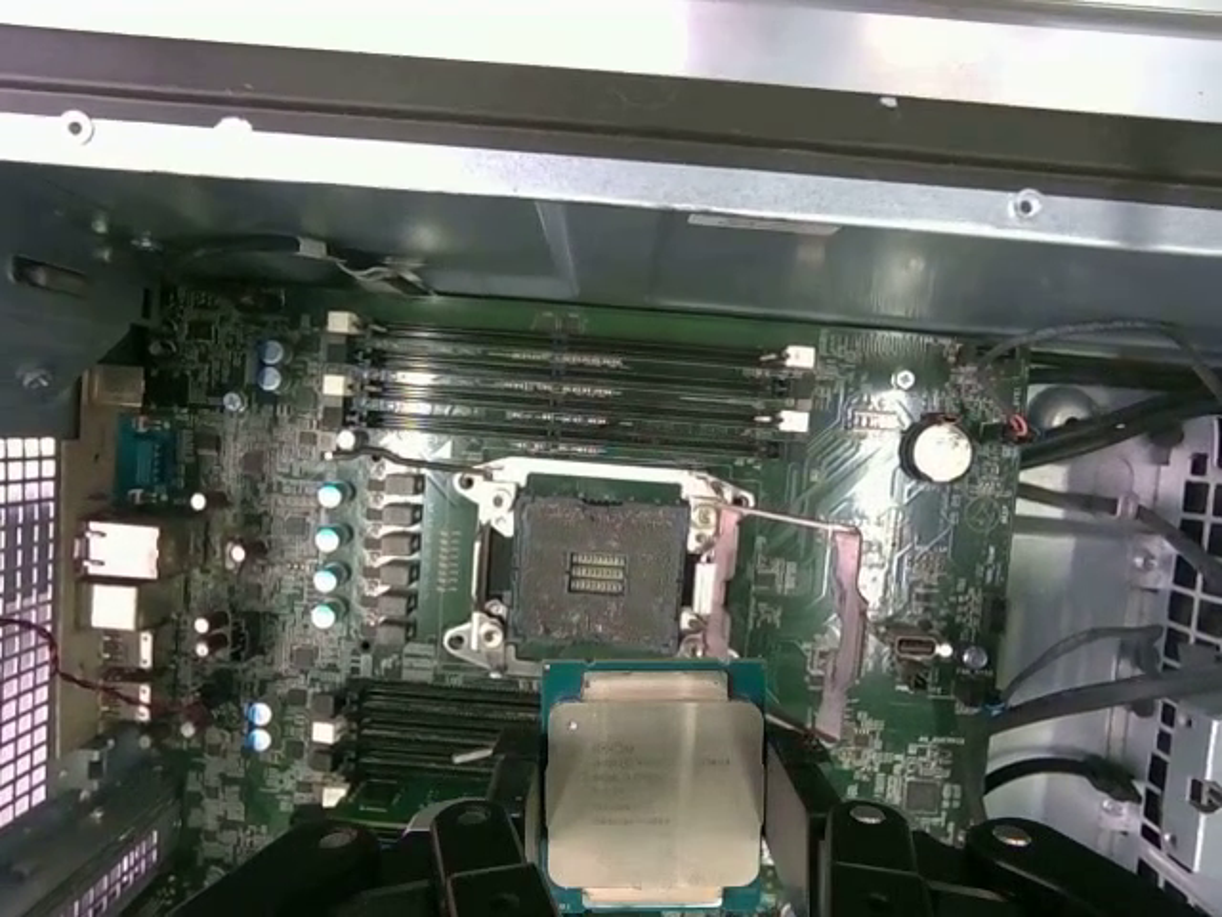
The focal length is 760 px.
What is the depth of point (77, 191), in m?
0.170
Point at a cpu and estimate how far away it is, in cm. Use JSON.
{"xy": [650, 791], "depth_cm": 14.5}
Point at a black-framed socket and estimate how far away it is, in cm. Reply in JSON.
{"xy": [596, 566], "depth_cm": 26.1}
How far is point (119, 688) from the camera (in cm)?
25.1
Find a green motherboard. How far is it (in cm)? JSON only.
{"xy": [251, 480], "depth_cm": 26.3}
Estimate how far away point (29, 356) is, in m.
0.186
